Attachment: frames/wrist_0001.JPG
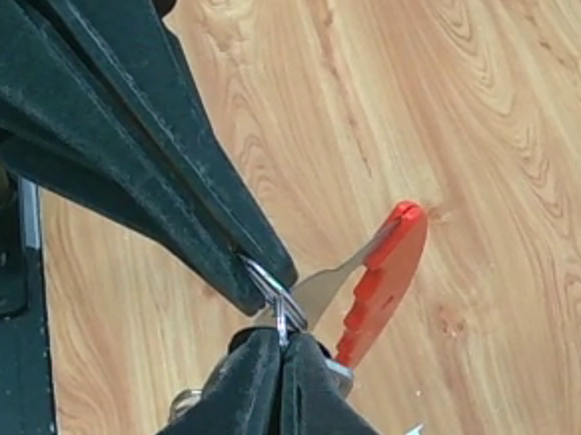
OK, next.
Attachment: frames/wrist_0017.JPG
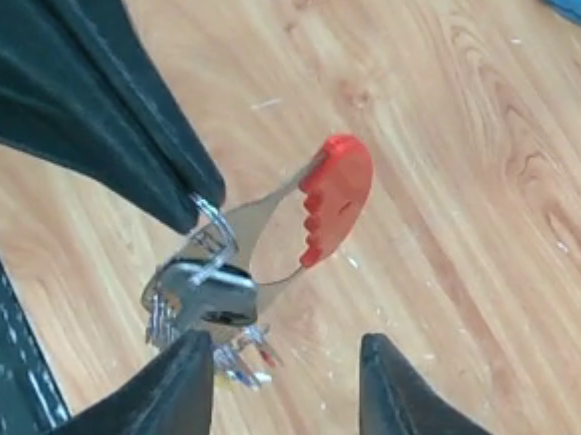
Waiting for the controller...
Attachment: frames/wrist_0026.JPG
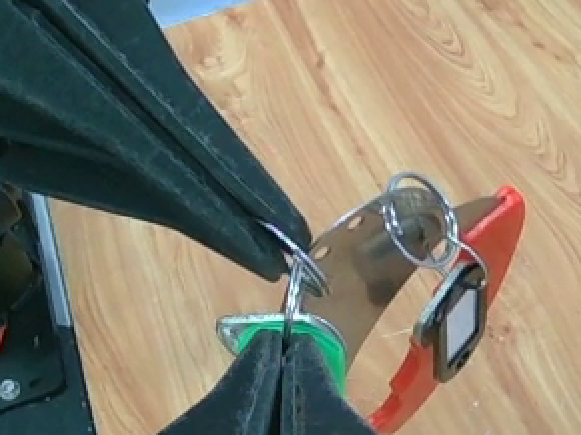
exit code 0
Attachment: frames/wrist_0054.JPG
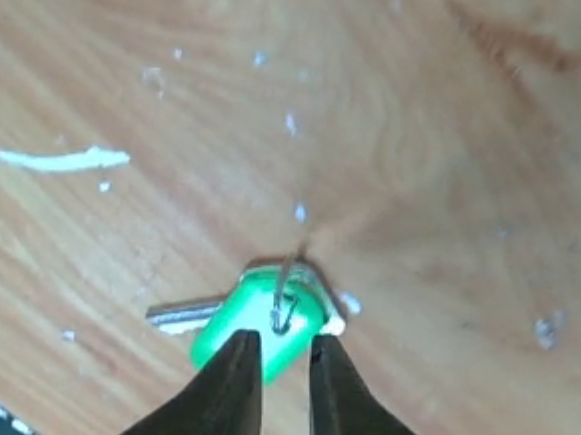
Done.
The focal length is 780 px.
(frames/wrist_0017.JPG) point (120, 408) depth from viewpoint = 10.3 cm.
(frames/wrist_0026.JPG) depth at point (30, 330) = 55.5 cm.
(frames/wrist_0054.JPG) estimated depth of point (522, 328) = 16.3 cm.
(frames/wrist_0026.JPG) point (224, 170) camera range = 14.9 cm.
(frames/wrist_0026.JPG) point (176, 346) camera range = 54.1 cm.
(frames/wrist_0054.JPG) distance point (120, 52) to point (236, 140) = 2.8 cm.
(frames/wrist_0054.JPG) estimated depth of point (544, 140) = 13.5 cm.
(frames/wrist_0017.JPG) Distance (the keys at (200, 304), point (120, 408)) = 9.4 cm.
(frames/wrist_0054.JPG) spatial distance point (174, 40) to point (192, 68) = 0.6 cm.
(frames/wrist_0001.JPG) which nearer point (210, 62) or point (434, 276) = Point (434, 276).
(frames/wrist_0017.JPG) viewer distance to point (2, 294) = 51.8 cm.
